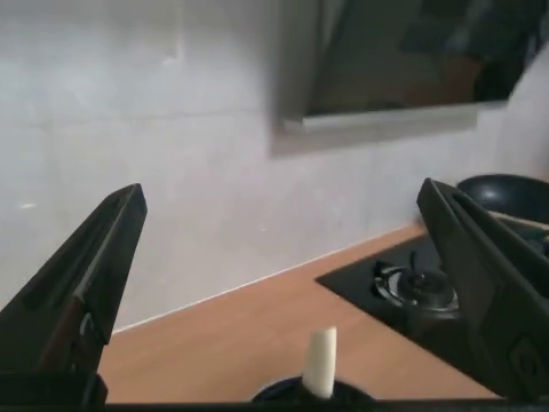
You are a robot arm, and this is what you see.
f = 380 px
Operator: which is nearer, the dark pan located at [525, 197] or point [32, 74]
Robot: Point [32, 74].
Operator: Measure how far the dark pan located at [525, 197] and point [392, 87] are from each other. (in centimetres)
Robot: 60.5 cm.
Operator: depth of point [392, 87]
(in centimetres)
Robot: 83.1 cm.
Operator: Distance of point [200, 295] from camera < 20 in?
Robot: Nope.
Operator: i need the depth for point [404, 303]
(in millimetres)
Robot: 846 mm.
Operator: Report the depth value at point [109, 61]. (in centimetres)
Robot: 58.6 cm.
